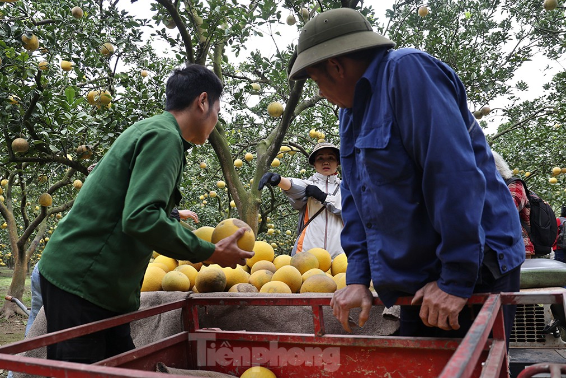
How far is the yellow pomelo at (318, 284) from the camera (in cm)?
294.1
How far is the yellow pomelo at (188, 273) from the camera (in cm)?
330.9
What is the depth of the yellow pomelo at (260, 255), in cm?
372.3
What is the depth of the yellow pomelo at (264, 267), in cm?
347.3
